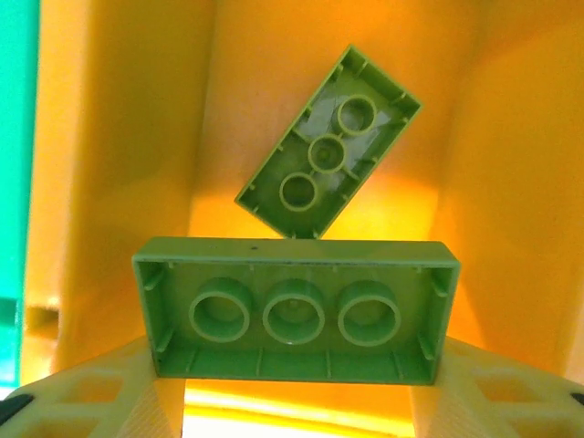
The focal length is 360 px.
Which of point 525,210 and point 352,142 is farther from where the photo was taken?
point 352,142

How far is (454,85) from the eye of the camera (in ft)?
0.449

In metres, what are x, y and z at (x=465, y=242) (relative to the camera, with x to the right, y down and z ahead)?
(0.058, 0.007, 0.119)

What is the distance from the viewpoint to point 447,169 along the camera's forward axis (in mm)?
140

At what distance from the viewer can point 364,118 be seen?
0.388ft

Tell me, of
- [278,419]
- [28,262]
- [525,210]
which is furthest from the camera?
[278,419]

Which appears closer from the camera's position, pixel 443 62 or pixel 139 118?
pixel 139 118

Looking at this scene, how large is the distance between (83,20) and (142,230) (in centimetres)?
5.3

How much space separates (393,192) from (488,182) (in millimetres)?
39

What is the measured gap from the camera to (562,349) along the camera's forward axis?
75mm

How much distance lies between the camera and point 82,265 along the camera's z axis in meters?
0.075

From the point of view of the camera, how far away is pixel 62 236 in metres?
0.070

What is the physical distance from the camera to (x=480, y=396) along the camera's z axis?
0.203 ft

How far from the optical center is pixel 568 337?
74 mm

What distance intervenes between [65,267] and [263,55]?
0.103 meters

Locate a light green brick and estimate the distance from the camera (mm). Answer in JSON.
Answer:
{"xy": [293, 309], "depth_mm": 77}

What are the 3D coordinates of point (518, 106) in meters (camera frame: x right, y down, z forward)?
(0.064, -0.033, 0.100)

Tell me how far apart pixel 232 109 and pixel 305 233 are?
57 millimetres
